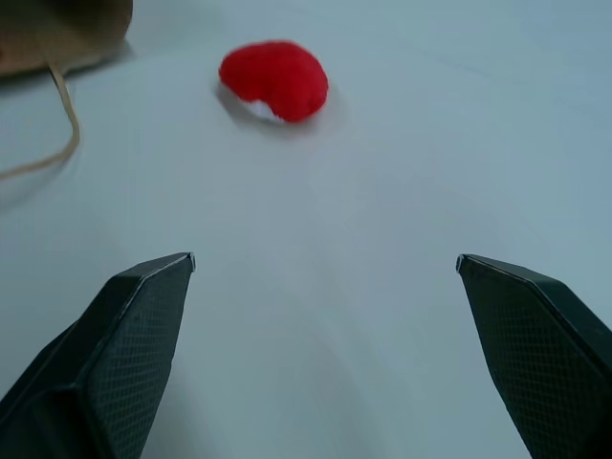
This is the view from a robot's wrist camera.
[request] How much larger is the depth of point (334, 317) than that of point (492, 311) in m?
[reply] 0.073 meters.
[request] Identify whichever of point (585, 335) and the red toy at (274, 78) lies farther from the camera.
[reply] The red toy at (274, 78).
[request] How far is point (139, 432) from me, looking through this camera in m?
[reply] 0.068 meters.
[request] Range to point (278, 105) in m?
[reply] 0.217 meters.
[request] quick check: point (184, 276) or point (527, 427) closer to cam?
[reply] Point (527, 427).
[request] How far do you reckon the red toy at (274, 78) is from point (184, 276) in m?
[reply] 0.153 meters.
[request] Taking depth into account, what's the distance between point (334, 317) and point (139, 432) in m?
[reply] 0.100 meters.
